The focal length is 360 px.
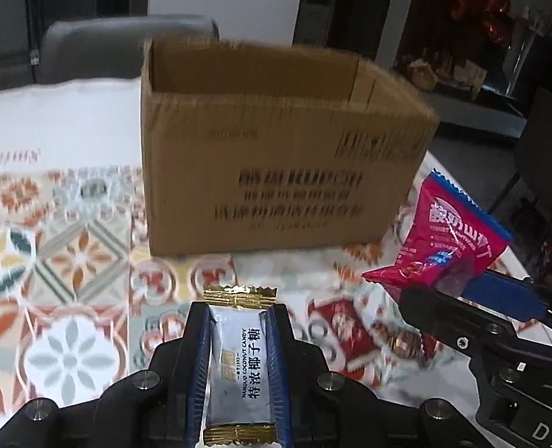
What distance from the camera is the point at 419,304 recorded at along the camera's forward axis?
0.140 meters

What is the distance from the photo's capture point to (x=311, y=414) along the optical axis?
7.2 cm

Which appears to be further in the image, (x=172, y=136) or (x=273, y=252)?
(x=273, y=252)

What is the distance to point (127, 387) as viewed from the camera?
0.230 feet

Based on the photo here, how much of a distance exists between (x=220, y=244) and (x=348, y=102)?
22.7 centimetres

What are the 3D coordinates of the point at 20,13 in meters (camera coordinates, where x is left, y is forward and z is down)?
(1.016, 0.983, -0.878)

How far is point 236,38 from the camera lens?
1.274m

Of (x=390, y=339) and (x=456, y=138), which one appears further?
(x=456, y=138)

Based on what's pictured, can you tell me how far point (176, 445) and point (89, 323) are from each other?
0.215 m

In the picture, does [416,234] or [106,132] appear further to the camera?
[106,132]

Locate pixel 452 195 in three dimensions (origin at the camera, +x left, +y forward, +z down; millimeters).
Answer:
(-79, 145, -13)

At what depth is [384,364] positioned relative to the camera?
26.2cm

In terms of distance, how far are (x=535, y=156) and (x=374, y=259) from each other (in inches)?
54.51

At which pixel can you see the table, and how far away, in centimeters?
(22,109), 45.7 centimeters

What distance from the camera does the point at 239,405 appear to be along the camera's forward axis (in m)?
0.110

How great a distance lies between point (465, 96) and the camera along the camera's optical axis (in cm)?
220.6

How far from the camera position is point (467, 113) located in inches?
89.93

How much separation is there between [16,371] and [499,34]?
2.862m
